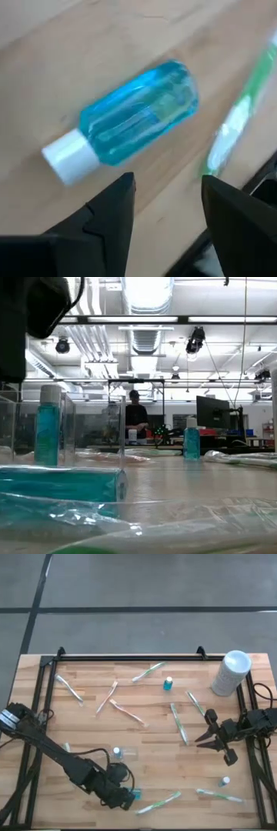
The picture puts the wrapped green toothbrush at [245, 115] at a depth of 18.2 cm.
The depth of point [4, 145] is 12.1 cm.
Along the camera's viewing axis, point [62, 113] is 13.0 cm out.
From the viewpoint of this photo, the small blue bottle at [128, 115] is 13.2 cm away.
